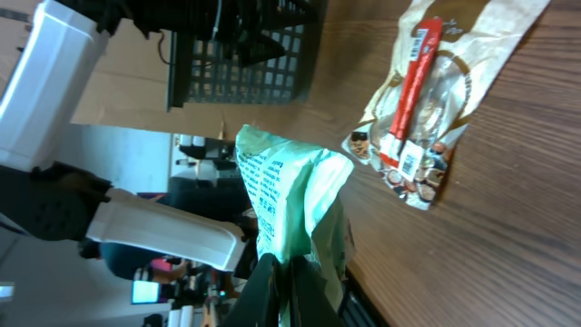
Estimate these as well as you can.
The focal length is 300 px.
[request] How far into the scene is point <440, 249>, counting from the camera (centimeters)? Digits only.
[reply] 30.6
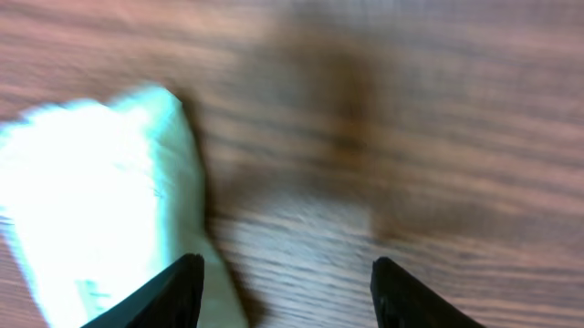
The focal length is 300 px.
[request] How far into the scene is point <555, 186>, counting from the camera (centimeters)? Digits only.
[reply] 9.3
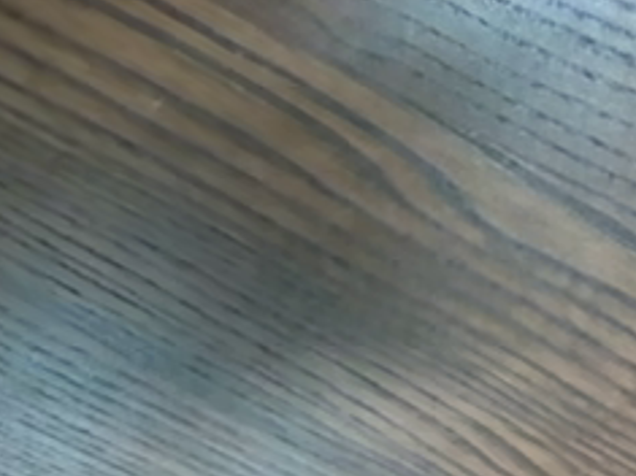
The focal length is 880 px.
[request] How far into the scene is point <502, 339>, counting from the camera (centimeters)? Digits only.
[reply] 19.8
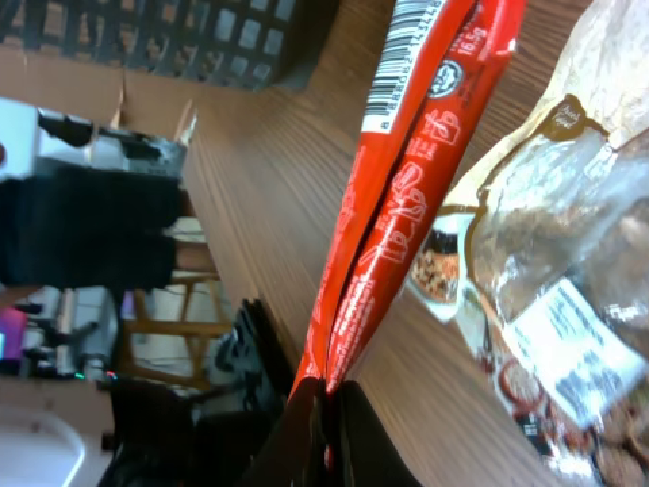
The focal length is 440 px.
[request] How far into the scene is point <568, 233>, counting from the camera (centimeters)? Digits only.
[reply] 18.3
